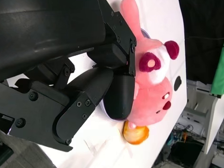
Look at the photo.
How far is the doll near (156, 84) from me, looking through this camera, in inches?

approximately 13.8 in

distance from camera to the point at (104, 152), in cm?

approximately 44.4 cm

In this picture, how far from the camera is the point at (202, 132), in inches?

approximately 93.6 in

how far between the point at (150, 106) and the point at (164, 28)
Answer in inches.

approximately 10.9 in

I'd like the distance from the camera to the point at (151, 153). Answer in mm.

approximately 689 mm

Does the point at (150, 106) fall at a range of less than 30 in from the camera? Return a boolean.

true

